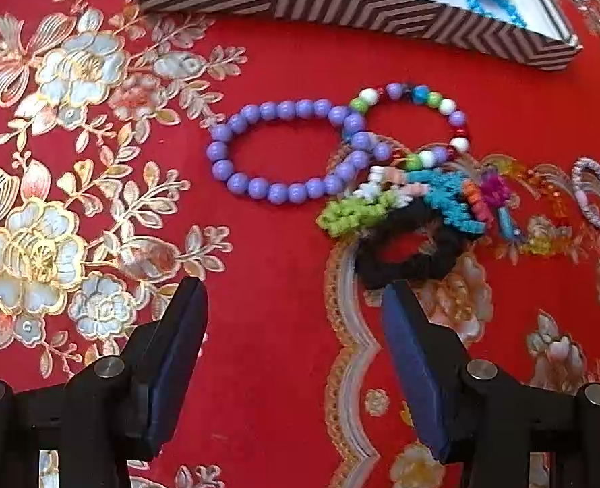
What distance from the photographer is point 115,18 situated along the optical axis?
19.6 centimetres

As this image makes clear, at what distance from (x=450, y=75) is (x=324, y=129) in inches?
4.17

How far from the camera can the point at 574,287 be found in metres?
0.222

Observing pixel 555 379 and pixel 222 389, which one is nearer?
pixel 222 389

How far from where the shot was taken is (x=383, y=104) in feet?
0.720

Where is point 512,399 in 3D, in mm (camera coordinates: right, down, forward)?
(41, 32, 71)

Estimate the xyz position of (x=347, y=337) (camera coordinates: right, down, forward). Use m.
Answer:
(0.021, 0.041, 0.180)

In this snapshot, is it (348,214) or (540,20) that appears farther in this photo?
(540,20)

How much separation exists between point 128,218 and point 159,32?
0.358 feet

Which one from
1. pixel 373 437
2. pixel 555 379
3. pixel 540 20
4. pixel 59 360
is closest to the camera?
pixel 59 360

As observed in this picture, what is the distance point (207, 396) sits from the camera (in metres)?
0.160

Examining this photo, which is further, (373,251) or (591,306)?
(591,306)

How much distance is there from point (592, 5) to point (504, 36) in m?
0.315

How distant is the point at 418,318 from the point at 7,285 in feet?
0.535

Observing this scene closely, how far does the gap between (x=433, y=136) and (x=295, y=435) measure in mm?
171

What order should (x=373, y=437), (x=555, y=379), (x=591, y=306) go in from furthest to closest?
(x=591, y=306), (x=555, y=379), (x=373, y=437)

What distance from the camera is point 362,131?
0.646 feet

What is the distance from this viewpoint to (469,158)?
0.225 metres

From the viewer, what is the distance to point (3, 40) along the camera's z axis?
175mm

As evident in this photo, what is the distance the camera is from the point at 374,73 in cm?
22.7

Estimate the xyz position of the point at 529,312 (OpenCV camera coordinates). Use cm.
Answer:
(12.9, 4.2, 20.8)

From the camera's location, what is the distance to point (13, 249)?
6.03 inches

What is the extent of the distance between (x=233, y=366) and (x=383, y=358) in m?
0.067
